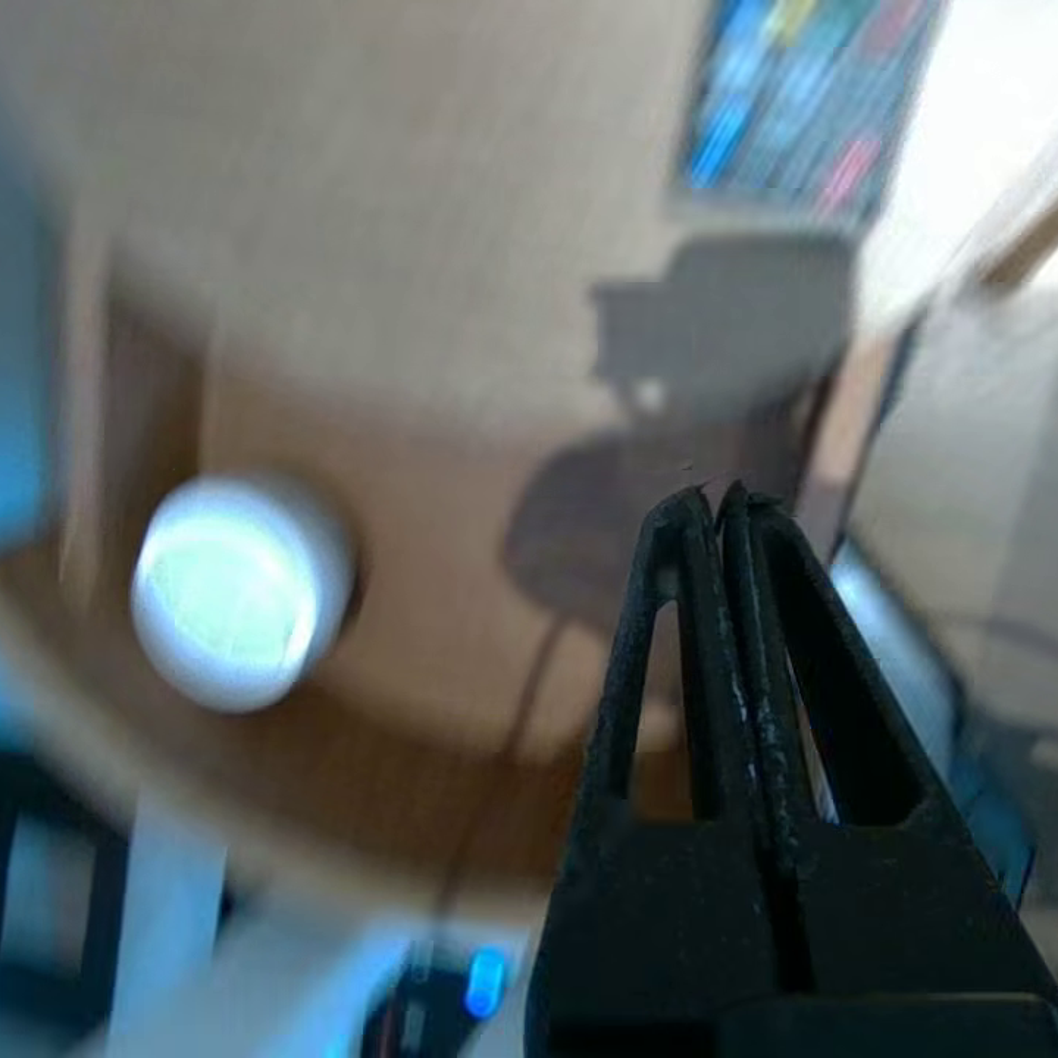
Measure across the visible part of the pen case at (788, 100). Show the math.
Actual span ≈ 5.0 cm
Endpoints: (696, 80), (903, 127)
Span in pixels = √((903 - 696)² + (127 - 80)²) = 212 px
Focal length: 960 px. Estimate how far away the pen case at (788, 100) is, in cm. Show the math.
Depth = focal length × actual span / span in pixels = 960 × 5.0 / 212 = 22.6 cm
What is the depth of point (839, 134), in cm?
22.6
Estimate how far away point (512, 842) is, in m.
0.354
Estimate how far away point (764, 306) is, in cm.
24.4
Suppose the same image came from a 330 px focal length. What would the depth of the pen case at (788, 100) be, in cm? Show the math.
Depth = focal length × actual span / span in pixels = 330 × 5.0 / 212 = 7.8 cm
